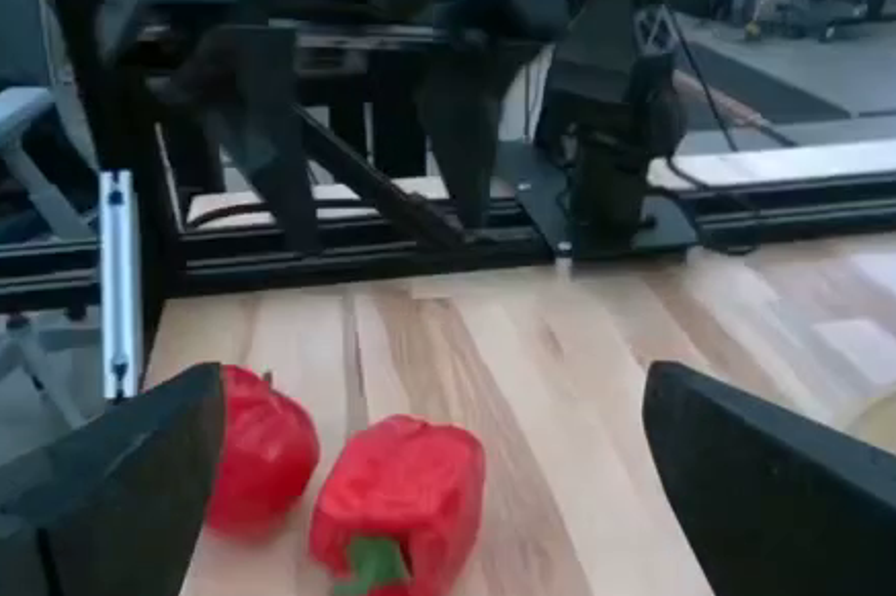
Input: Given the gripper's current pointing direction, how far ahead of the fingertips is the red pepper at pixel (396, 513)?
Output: 11.8 cm
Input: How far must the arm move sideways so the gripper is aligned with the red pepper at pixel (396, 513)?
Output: left by 0.3 cm
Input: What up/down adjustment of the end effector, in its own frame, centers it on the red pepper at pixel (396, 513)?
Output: down by 12.5 cm
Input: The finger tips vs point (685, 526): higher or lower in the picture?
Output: higher
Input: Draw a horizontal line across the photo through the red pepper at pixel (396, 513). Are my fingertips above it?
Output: yes
